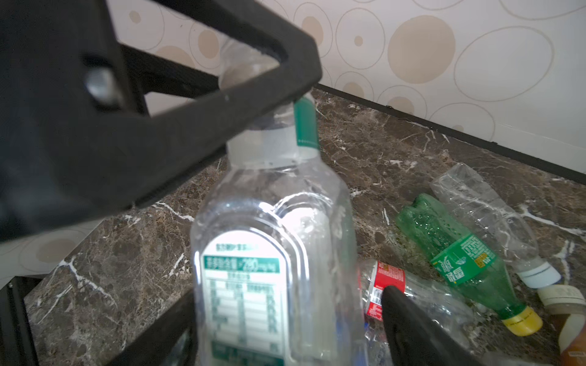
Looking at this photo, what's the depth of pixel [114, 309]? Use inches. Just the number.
13.7
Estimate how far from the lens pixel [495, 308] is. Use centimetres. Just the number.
22.6
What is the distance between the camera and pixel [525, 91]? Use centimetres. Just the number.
30.0
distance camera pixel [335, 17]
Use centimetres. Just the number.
39.8
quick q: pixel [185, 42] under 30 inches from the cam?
yep
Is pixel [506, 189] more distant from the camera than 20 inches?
nope
